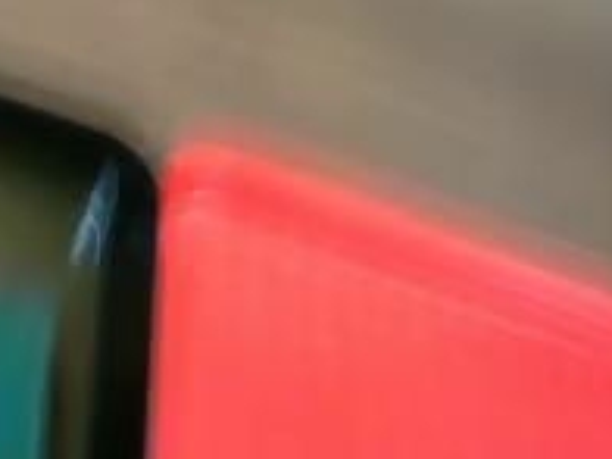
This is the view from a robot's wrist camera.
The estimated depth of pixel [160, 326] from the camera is 15 in.
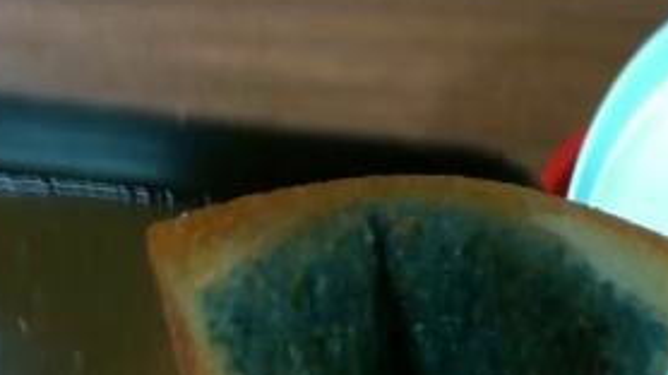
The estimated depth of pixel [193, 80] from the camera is 9 in.
